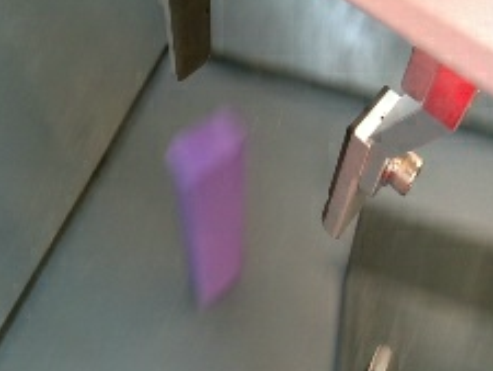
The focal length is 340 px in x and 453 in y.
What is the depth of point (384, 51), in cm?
31.8
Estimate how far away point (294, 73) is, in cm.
34.0
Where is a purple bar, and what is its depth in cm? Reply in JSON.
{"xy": [204, 161], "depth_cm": 16.0}
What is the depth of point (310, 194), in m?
0.280
